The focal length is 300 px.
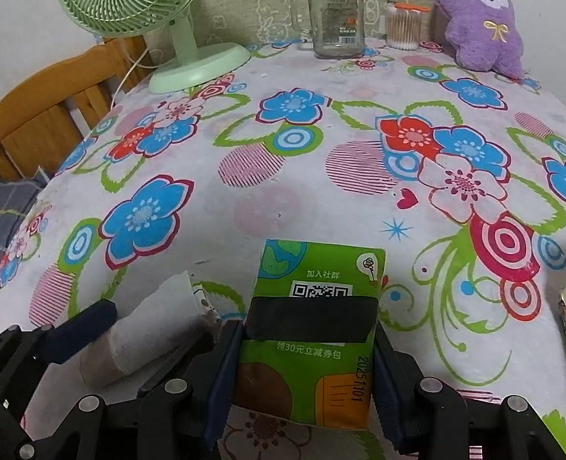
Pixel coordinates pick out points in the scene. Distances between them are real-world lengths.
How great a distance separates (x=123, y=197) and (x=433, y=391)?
269 millimetres

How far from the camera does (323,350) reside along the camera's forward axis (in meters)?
0.097

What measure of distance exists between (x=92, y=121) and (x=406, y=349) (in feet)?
2.630

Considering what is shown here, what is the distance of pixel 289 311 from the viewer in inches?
4.29

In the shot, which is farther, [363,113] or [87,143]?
[87,143]

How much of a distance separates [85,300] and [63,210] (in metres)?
0.141

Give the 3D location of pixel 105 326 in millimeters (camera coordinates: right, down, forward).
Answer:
(-98, 50, 137)

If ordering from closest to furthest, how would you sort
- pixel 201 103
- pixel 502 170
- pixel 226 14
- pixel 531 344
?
1. pixel 531 344
2. pixel 502 170
3. pixel 201 103
4. pixel 226 14

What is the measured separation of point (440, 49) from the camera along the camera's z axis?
39.5 centimetres

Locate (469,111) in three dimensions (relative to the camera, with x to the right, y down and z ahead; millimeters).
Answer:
(190, -128, 253)

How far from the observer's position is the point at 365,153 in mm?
223

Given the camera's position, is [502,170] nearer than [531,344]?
No

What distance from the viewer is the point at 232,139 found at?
0.266 m

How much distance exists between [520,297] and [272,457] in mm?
156

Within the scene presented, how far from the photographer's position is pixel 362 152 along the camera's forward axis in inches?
8.85

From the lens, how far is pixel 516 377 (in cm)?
10.2

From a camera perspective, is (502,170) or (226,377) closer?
(226,377)

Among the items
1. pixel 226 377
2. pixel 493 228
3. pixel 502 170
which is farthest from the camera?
pixel 502 170

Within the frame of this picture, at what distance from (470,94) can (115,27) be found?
1.489 feet

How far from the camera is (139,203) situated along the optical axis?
9.17 inches

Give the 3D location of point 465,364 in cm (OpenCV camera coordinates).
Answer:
(8.8, 6.4, 11.5)

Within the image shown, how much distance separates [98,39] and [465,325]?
76.3 centimetres

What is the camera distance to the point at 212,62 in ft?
1.286
